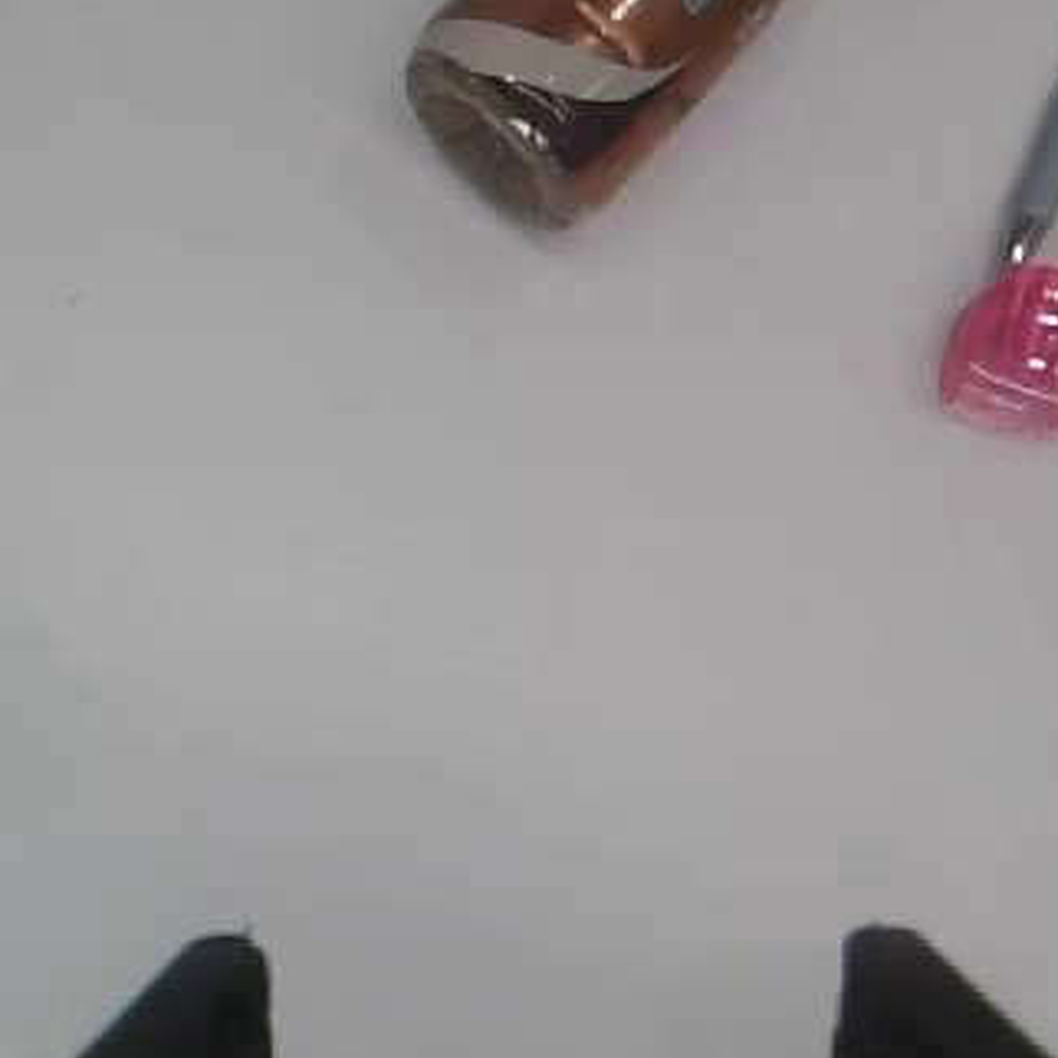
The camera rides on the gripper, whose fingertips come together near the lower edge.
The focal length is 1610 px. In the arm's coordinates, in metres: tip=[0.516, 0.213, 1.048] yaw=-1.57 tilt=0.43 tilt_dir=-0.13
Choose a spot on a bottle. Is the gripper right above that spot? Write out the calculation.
Bottle: pixel (622, 1)
Spot straight below the gripper: (469, 818)
Error right in the picture ≈ 0.031 m
Error up in the picture ≈ 0.183 m
Picture right, in the arm's axes = (cos(yaw), sin(yaw)) = (cos(-1.57), sin(-1.57)) = (0.001, -1.000)
Picture up, in the arm's axes = (-sin(yaw), cos(yaw)) = (1.000, 0.001)
Move = error right × picture right + error up × picture up = 0.031 × (0.001, -1.000) + 0.183 × (1.000, 0.001) = (0.183, -0.031) m
New position = tip + move = (0.516, 0.213) + (0.183, -0.031) = (0.699, 0.182) m
Length of the move = √(0.183² + (-0.031)²) = 0.186 m
Lined up (within 0.02 m)? 0.186 ≥ 0.02, so no
